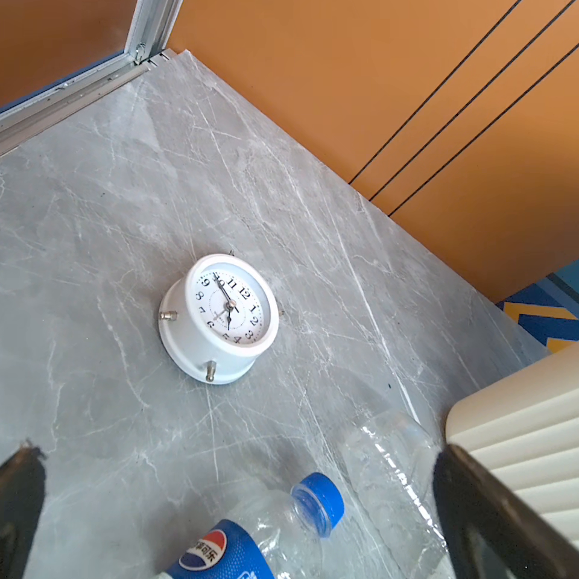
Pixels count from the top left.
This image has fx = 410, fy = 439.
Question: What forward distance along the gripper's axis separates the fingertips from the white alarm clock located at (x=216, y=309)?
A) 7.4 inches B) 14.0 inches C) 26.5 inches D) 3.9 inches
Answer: A) 7.4 inches

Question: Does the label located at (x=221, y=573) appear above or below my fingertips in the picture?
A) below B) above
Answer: A) below

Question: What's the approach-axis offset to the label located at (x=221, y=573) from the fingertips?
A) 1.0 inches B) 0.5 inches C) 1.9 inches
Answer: C) 1.9 inches

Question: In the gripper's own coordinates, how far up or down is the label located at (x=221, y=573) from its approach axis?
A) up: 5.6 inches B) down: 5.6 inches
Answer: B) down: 5.6 inches

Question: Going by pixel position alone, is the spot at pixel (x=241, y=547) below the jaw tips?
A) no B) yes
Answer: B) yes

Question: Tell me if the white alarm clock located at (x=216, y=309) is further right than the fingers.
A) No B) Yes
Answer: A) No

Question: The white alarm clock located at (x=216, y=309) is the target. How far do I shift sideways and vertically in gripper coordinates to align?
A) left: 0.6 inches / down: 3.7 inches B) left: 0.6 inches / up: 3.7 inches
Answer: A) left: 0.6 inches / down: 3.7 inches

